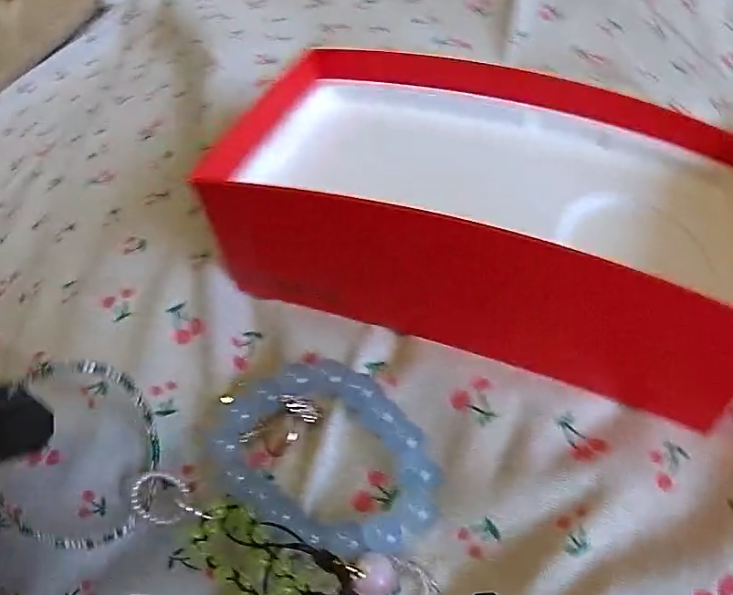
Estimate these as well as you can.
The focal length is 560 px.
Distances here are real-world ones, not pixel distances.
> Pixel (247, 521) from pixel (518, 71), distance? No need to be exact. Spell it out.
seven inches
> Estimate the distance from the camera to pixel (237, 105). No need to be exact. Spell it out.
eleven inches
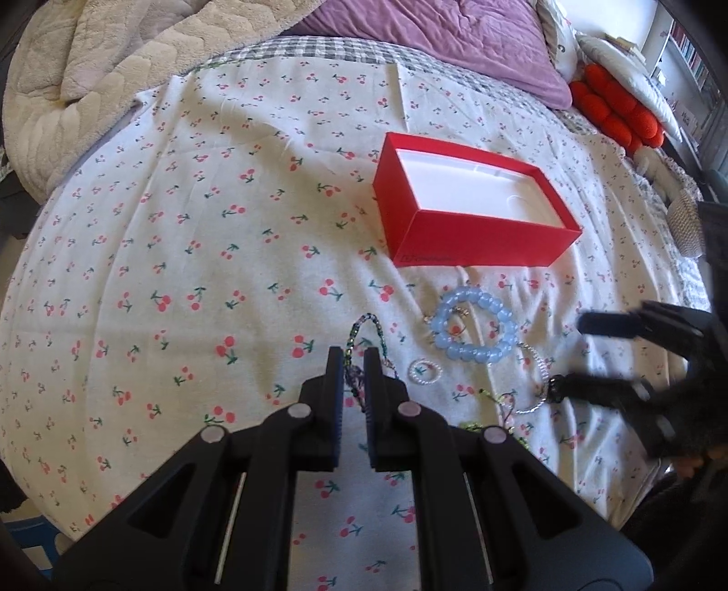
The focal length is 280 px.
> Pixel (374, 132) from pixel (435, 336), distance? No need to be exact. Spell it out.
nine inches
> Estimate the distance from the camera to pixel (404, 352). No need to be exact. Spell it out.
seven inches
